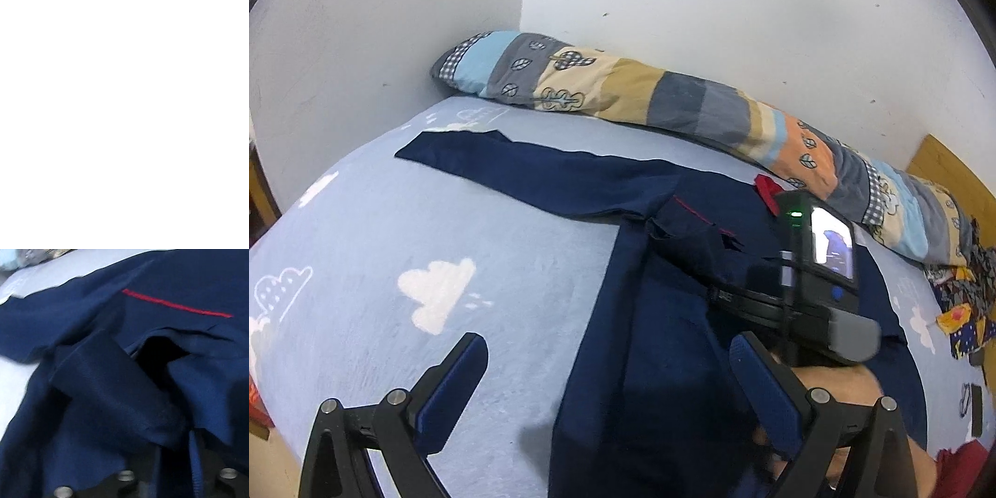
[request] Tell me: the surface at <242, 329> or the sleeve at <9, 333>, which is nearer the camera?
(A) the surface at <242, 329>
(B) the sleeve at <9, 333>
[reply] (A)
[request] Tell me: the surface at <29, 470> or the surface at <39, 374>, which is nearer the camera?
(A) the surface at <29, 470>
(B) the surface at <39, 374>
[reply] (A)
[request] Tell me: the surface at <109, 367> or the surface at <229, 255>, which is nearer the camera?
(A) the surface at <229, 255>
(B) the surface at <109, 367>
[reply] (B)
[request] What's the camera's distance to the surface at <175, 485>?
(A) 101 mm
(B) 68 mm
[reply] (A)
